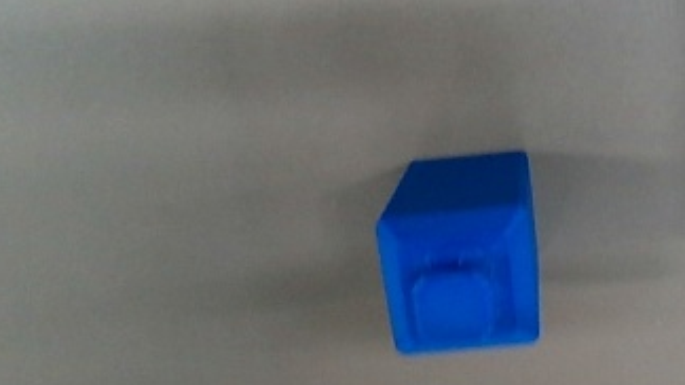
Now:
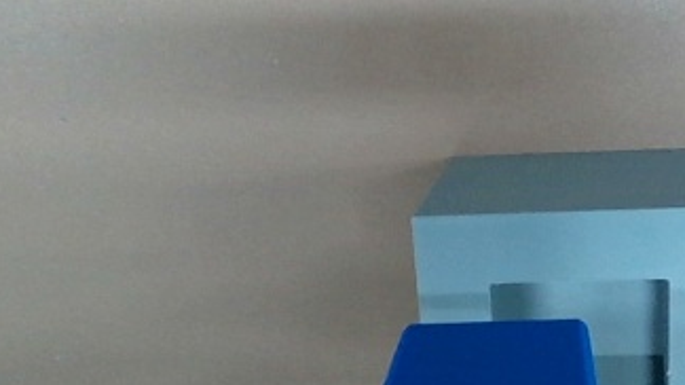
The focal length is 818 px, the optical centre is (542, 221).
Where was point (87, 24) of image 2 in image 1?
out of view
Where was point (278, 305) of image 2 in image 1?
[571, 129]
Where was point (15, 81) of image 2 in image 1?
out of view
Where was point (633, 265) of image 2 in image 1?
out of view
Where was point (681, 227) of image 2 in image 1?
out of view
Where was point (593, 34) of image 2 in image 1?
out of view
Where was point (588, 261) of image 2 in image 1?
out of view
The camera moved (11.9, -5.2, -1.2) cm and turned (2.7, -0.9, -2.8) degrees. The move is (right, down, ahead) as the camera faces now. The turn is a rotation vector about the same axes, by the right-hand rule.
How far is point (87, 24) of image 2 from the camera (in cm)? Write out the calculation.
Same point in image 1: out of view, so can't triangulate
Estimated depth: about 28.7 cm
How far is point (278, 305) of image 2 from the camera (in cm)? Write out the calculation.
Same point in image 1: (571, 129)
Lens distortion: small
Corrected for the turn = (571, 129) rotated by (-2.7, 0.9, 2.8) degrees = (587, 170)
Disparity in x = 587 - 278 = 309 px
Pixels from centre = 587 - 542 = 45 px
Depth = (focal length * move right - pixels from centre * move ahead) / disparity = (818 * 11.9 - 45 * (-1.2)) / 309 = (9734.2 - (-54)) / 309 = 9788.2 / 309 = 31.7 cm
